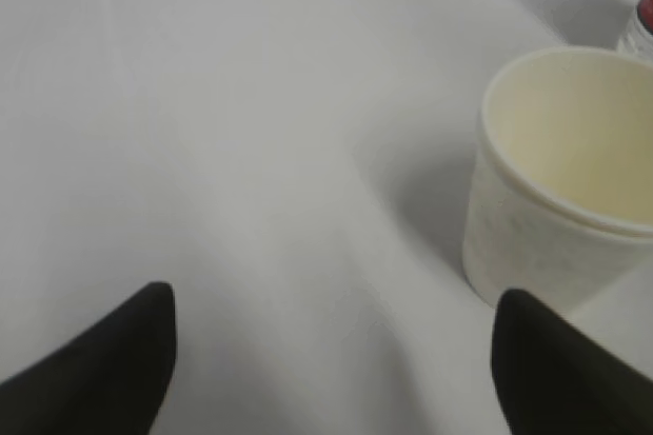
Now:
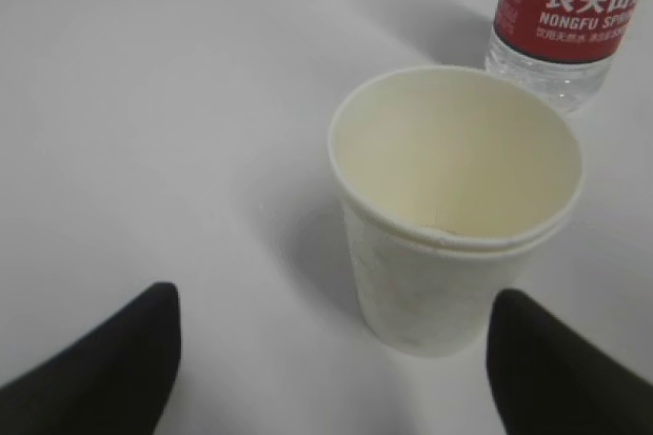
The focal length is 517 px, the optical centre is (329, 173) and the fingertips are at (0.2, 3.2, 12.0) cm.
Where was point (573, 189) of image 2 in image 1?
out of view
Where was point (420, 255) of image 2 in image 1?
[562, 228]
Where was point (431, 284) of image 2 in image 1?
[557, 254]
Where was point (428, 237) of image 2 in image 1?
[578, 214]
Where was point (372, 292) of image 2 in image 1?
[484, 249]
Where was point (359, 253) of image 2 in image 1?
[488, 215]
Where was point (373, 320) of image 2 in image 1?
[473, 273]
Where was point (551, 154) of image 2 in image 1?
out of view
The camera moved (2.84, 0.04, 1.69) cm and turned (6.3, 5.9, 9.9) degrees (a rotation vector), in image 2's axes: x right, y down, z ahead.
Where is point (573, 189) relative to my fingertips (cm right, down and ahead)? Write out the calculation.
Same point in image 1: out of view, so can't triangulate
Estimated depth ~ 14.0 cm
Right of the camera = (x - centre x) * depth / focal length = (573 - 329) * 14.0 / 517 = 6.6 cm
Down from the camera = (y - centre y) * depth / focal length = (189 - 173) * 14.0 / 517 = 0.4 cm
Offset = (right, down, depth) - fingertips = (6.6, 0.4, 14.0) - (0.2, 3.2, 12.0) = (6.4, -2.8, 2.0) cm
Between the fingers? no
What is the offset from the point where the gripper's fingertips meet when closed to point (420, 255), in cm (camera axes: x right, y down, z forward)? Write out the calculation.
Same point in image 1: (562, 228)
Lens distortion: small
Without the rotation = (562, 228) rotated by (-6.3, -5.9, -9.9) degrees = (514, 247)
Shift in x = 514 - 420 = 94 px
Pixels from centre = 514 - 329 = 185 px
Depth = (focal length * move right - pixels from centre * move ahead) / shift = (517 * 2.84 - 185 * 1.69) / 94 = (1468.28 - 312.65) / 94 = 1155.63 / 94 = 12.3 cm
Right of the camera = (x - centre x) * depth / focal length = (420 - 329) * 12.3 / 517 = 2.2 cm
Down from the camera = (y - centre y) * depth / focal length = (255 - 173) * 12.3 / 517 = 2.0 cm
Offset = (right, down, depth) - fingertips = (2.2, 2.0, 12.3) - (0.2, 3.2, 12.0) = (2.0, -1.2, 0.3) cm
Between the fingers? maybe
